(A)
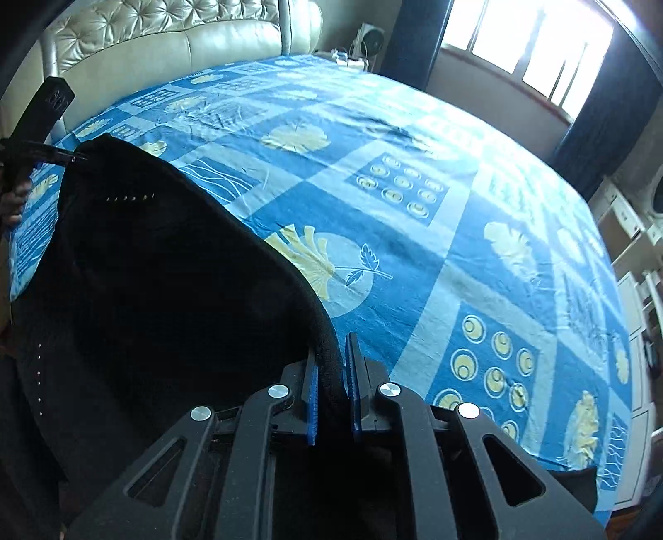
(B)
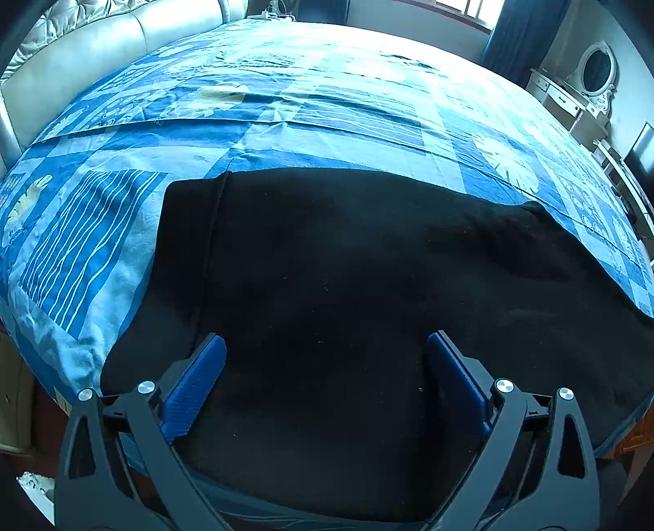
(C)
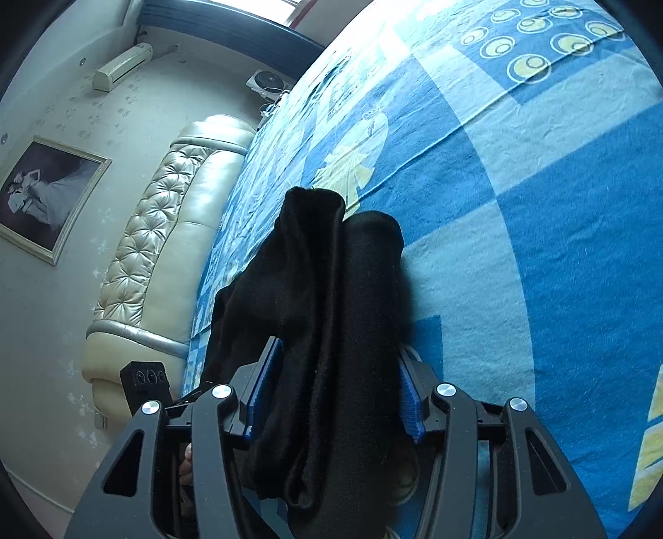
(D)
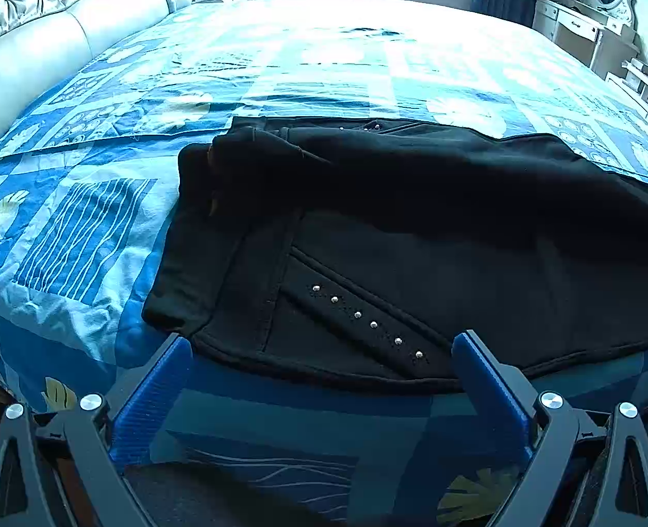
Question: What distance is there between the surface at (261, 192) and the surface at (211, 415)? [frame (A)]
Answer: 302 mm

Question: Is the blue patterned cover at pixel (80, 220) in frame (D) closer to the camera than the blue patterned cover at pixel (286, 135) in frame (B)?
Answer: nope

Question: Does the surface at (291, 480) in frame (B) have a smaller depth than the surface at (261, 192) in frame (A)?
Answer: yep

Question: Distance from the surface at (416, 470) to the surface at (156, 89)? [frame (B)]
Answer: 597 mm

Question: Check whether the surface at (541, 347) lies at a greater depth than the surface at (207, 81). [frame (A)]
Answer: nope

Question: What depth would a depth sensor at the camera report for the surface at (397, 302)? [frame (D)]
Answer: 200 mm

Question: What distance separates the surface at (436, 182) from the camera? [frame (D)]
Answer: 250 mm

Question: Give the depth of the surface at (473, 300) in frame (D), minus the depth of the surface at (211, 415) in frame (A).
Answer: 141 mm

